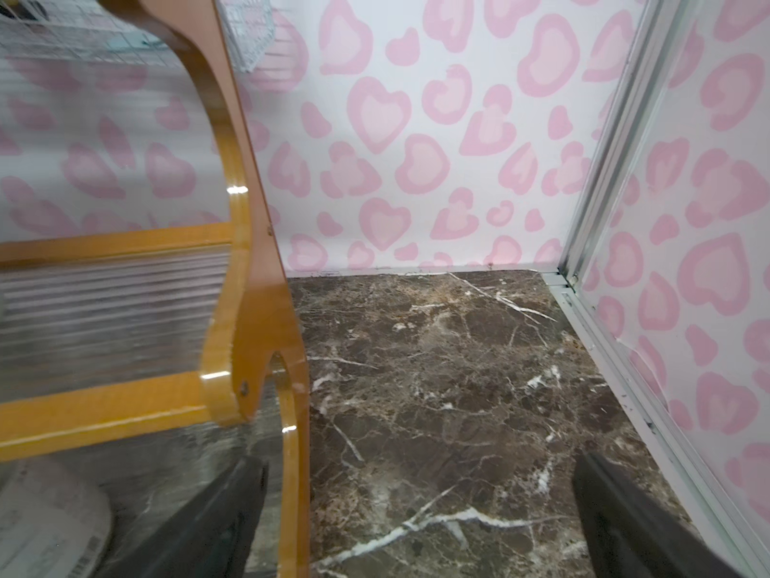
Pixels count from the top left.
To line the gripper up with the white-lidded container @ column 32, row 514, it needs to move 8 inches to the left.
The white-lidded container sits 7 inches from the camera.
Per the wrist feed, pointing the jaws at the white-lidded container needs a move down.
